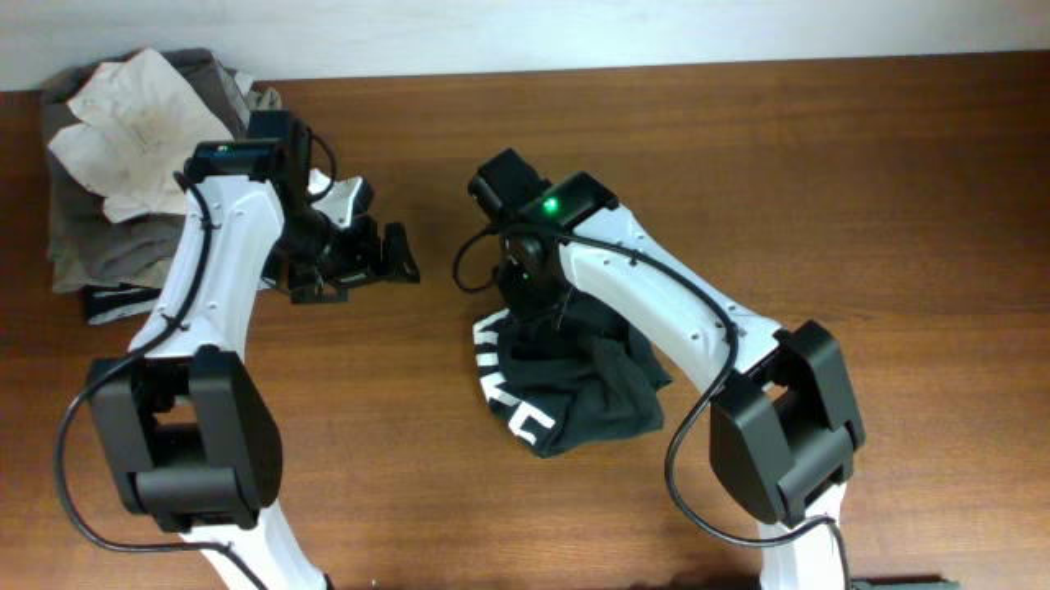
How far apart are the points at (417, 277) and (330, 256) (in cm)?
11.8
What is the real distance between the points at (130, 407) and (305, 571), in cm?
26.5
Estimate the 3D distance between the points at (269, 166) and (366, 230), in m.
0.173
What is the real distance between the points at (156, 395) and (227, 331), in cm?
6.7
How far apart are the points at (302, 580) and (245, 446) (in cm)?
22.6
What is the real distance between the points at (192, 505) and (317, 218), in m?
0.308
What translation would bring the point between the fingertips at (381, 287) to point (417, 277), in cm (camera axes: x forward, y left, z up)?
-2.7, -4.5, 1.1
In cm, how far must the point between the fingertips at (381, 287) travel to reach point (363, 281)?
9.5
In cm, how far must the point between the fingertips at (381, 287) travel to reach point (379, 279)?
9.8
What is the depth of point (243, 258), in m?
0.551
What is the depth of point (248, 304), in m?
0.555
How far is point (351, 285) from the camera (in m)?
0.771
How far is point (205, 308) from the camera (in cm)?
50.7
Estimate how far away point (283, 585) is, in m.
0.606
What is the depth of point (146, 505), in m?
0.498
